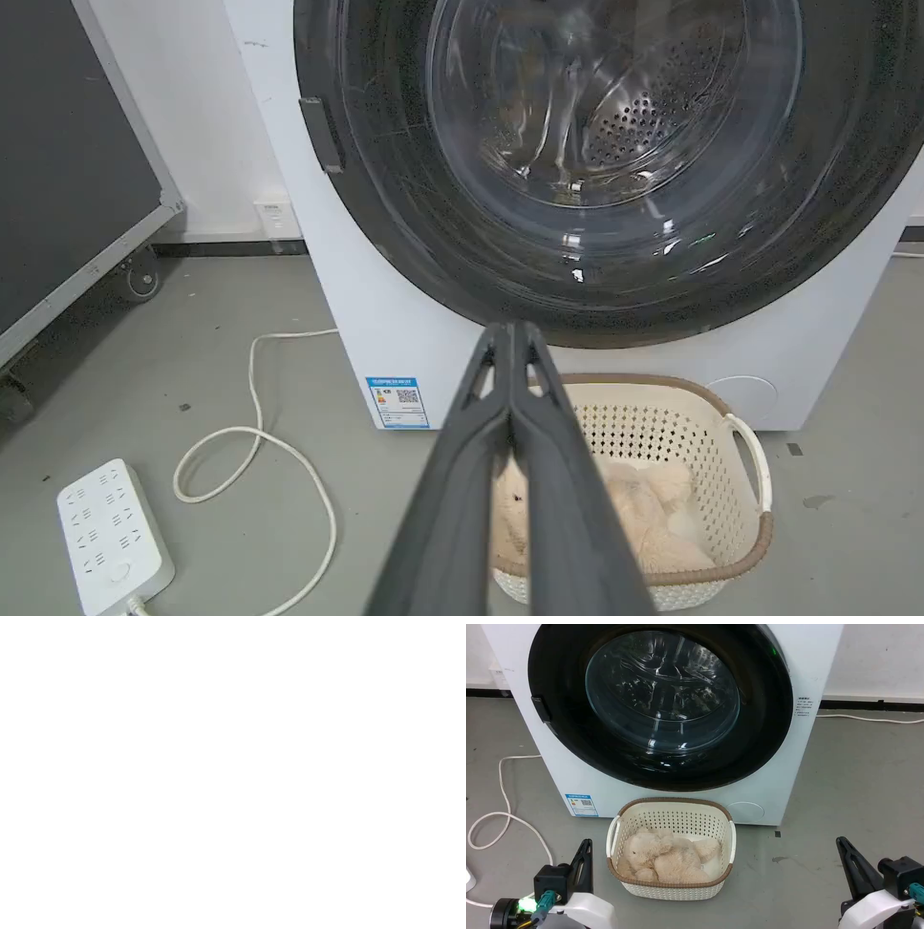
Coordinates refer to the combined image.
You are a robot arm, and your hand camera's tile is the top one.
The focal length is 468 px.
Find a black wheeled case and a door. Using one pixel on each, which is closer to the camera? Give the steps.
Black wheeled case: pixel (11, 168), depth ≈ 72.3 cm
Door: pixel (871, 168), depth ≈ 36.0 cm
Comparison: 36.0 < 72.3
Closer to the camera: door
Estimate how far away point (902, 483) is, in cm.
60.3
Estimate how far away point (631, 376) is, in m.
0.577
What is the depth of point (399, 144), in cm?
40.2
